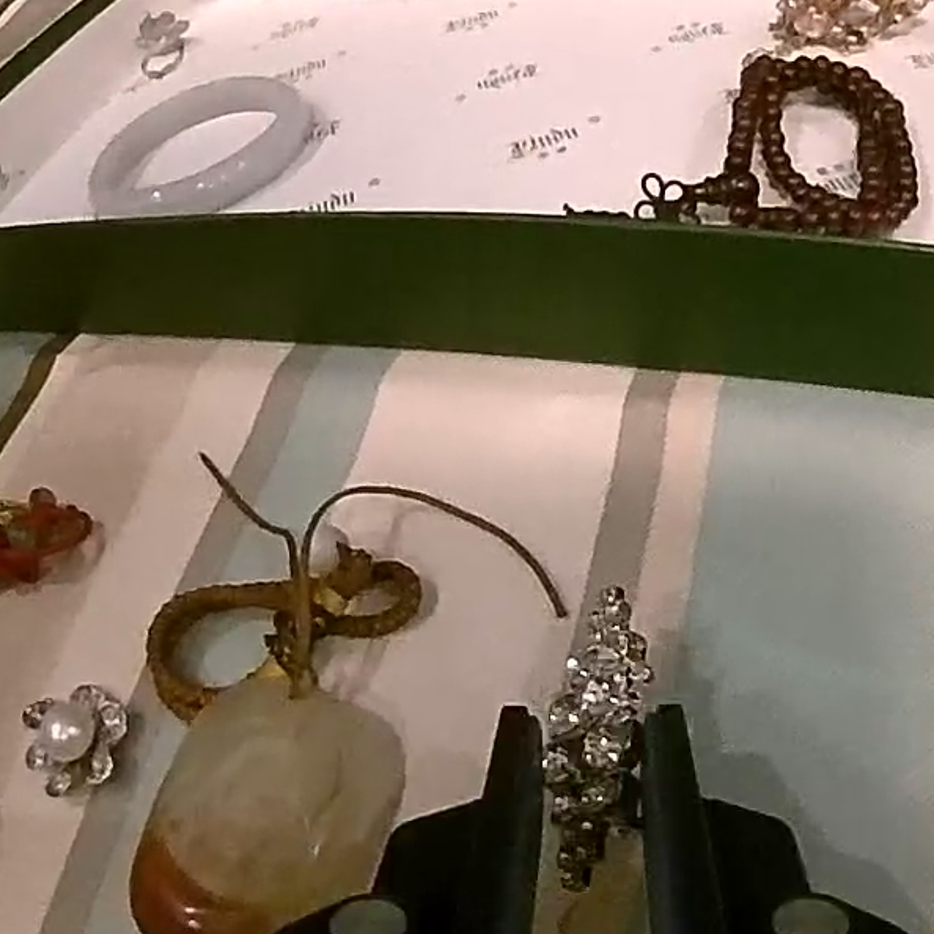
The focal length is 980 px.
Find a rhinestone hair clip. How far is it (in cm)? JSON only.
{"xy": [603, 705], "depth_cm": 12.6}
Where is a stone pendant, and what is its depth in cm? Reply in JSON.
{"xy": [264, 823], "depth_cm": 12.8}
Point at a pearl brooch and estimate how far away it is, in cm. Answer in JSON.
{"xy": [76, 736], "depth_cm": 14.3}
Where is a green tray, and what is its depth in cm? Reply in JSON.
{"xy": [500, 304], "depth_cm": 17.8}
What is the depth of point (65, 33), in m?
0.288
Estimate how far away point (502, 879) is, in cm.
8.8
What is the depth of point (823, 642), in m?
0.146
